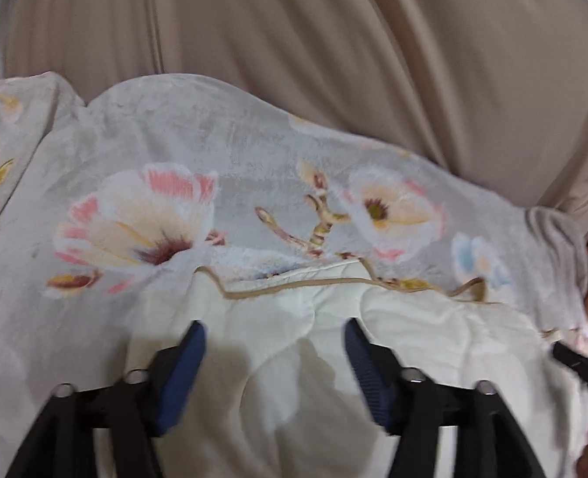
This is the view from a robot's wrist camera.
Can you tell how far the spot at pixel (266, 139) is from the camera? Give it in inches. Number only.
15.8
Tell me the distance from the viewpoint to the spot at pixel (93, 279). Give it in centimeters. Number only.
18.6
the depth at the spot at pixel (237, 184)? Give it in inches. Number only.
12.5
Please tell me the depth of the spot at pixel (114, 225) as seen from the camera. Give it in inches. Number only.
9.2
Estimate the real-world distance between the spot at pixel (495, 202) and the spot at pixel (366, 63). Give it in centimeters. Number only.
42.8
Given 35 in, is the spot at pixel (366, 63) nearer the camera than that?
Yes
